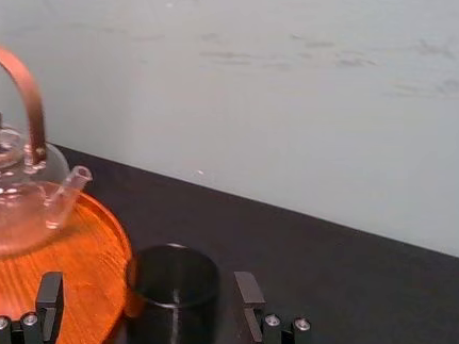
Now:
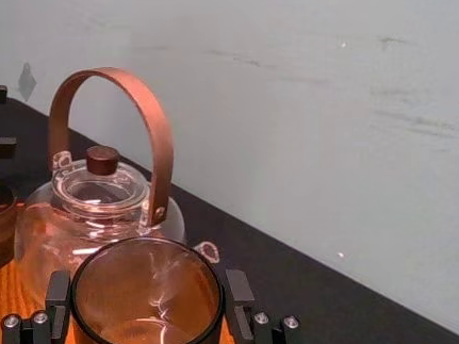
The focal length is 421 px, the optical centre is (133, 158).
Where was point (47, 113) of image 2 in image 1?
out of view
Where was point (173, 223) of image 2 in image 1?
[57, 165]
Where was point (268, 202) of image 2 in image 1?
[141, 144]
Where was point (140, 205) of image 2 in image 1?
[23, 149]
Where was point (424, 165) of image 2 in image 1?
[239, 88]
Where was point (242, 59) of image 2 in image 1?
[99, 27]
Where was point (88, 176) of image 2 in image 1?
out of view
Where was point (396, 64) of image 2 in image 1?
[207, 14]
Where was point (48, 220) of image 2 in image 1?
out of view
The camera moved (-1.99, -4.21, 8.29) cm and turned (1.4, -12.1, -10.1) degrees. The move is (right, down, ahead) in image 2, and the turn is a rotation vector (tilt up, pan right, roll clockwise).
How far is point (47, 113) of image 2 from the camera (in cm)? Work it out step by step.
Match in image 1: out of view, so can't triangulate
Depth by eye ~ 82.0 cm
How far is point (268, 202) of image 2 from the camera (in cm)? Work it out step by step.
Match in image 1: (141, 144)
Lens distortion: small
Without the rotation = (141, 144) rotated by (-1.4, 12.1, 10.1) degrees = (233, 164)
Shift in y = 164 - 202 = -38 px
Pixels from centre = 164 - 158 = 6 px
Depth = (focal length * move down - pixels from centre * move ahead) / shift = (421 * (-4.21) - 6 * 8.29) / (-38) = (-1772.41 - 49.74) / (-38) = -1822.15 / (-38) = 48.0 cm
